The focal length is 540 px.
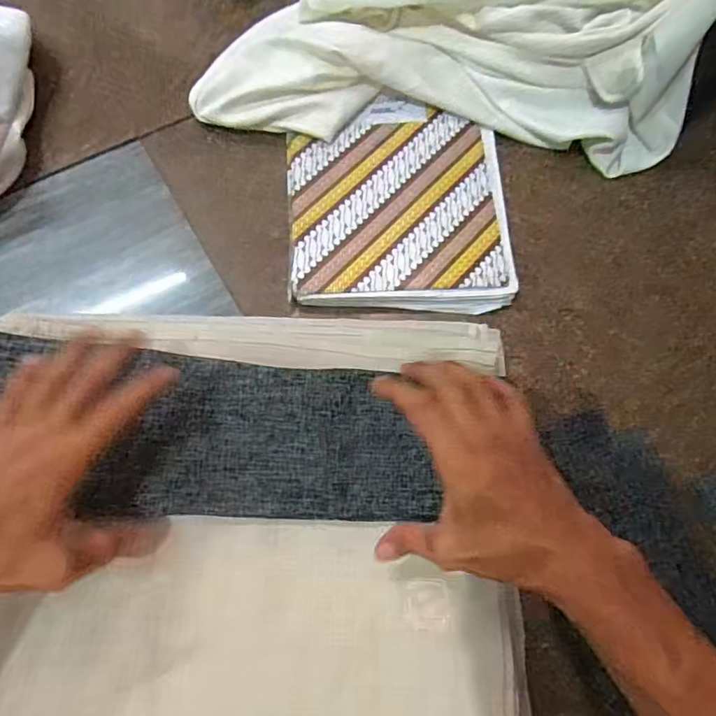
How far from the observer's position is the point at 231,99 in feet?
1.828

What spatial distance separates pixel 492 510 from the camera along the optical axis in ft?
1.019

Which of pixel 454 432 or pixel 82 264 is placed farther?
pixel 82 264

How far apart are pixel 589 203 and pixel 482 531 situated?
42.2cm

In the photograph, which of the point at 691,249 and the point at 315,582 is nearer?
the point at 315,582

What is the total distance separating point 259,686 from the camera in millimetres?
362

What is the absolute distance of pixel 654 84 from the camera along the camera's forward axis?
1.792 feet

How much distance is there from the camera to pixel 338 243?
52.5 cm

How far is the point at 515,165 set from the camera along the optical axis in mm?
581

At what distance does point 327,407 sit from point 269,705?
20.3 cm

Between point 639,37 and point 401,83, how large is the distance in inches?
9.28

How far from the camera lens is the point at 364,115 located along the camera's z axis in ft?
1.915

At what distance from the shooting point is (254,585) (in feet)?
1.266

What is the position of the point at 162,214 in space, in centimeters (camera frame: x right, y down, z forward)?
(-19.8, -14.5, 54.8)

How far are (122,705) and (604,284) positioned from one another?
541 mm

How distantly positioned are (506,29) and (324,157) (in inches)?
9.38

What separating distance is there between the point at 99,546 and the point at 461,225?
414 millimetres

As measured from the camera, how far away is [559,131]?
1.916 ft

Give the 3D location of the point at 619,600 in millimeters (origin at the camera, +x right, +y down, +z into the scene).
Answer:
(134, 124, 276)

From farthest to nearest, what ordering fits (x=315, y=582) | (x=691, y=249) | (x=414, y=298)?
(x=691, y=249), (x=414, y=298), (x=315, y=582)

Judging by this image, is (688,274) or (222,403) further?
(688,274)

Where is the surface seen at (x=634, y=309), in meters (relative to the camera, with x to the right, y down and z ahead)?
(0.274, -0.048, 0.537)

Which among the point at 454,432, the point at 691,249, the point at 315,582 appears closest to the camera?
the point at 454,432
